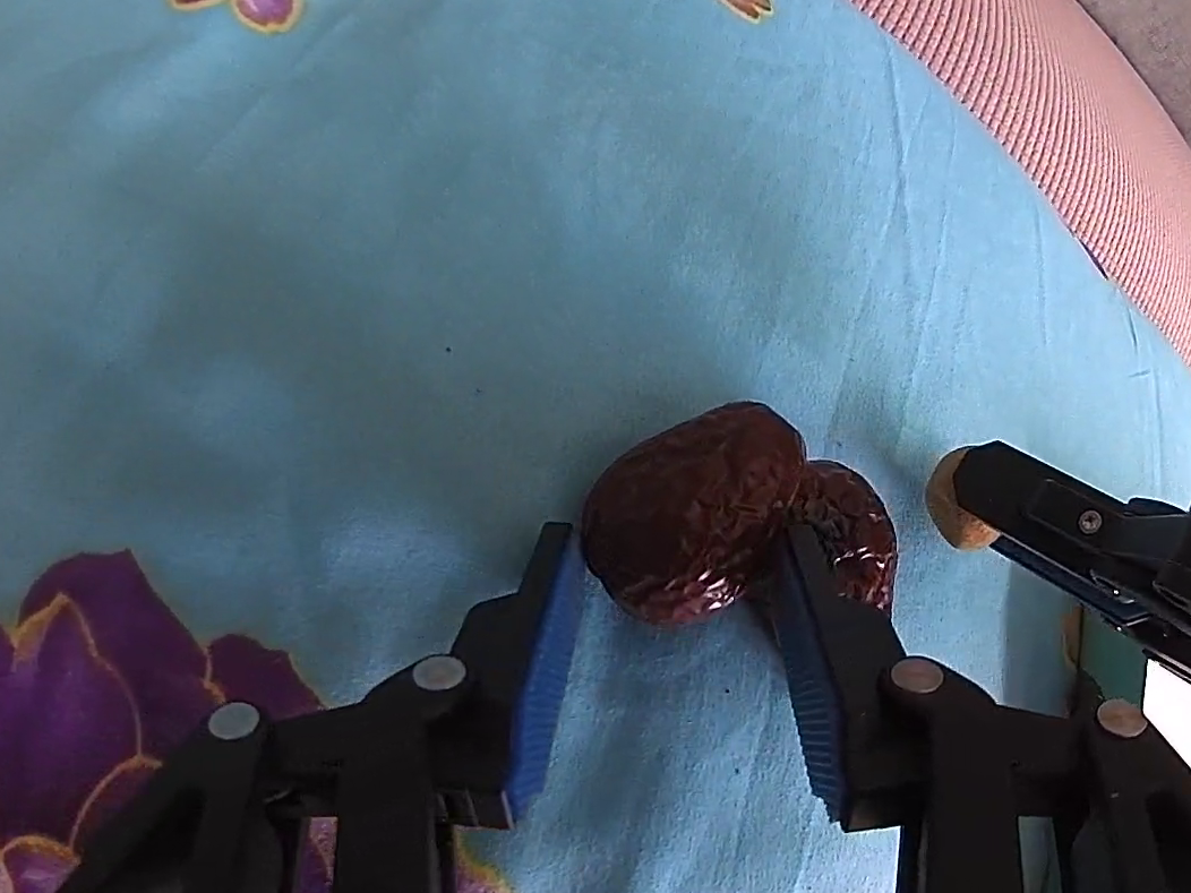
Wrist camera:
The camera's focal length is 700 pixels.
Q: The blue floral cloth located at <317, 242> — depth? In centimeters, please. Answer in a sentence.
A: The camera is separated from the blue floral cloth located at <317, 242> by 11.6 cm.
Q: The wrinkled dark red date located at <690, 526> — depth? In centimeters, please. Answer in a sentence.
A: The camera is separated from the wrinkled dark red date located at <690, 526> by 11.0 cm.
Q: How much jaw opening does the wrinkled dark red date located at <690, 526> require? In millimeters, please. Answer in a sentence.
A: The wrinkled dark red date located at <690, 526> measures 43 mm across.
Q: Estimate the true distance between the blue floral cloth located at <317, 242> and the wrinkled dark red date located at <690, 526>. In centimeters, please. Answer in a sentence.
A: A string stretched from the blue floral cloth located at <317, 242> to the wrinkled dark red date located at <690, 526> would measure 8.4 cm.
